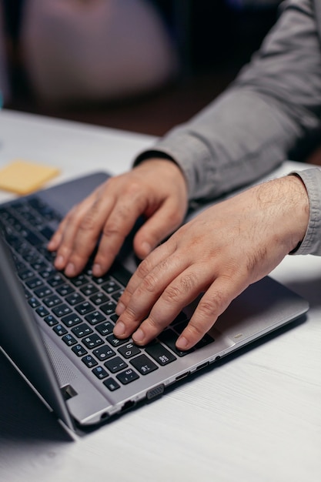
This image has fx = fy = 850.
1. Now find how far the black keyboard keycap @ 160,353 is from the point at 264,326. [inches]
Estimated: 3.2 inches.
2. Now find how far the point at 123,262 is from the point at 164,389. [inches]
Estimated: 6.0 inches.
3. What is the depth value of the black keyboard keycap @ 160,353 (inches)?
Somewhere near 23.1 inches.
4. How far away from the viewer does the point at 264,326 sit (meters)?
0.613 meters, roughly.
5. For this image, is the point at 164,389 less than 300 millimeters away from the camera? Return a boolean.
False
